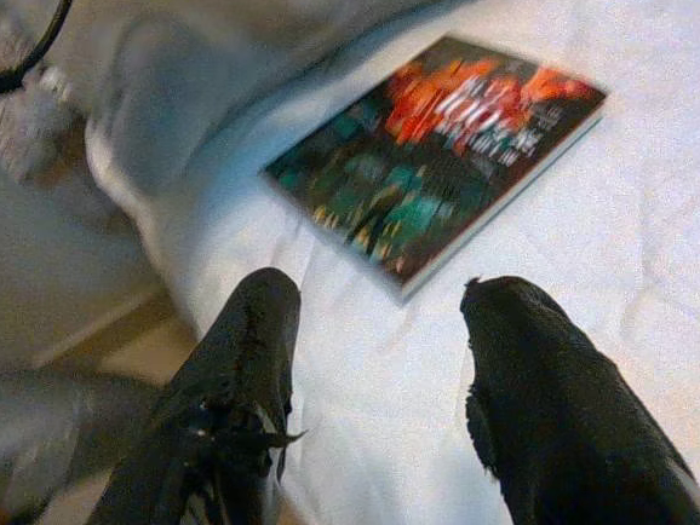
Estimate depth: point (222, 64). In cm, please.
Estimated at 31.4 centimeters.
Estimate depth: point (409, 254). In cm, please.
Estimated at 27.4 centimeters.
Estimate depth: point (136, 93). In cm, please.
Estimated at 28.8 centimeters.
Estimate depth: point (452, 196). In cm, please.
Estimated at 29.0 centimeters.
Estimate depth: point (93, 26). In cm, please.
Estimated at 26.7 centimeters.
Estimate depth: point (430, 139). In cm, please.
Estimated at 31.6 centimeters.
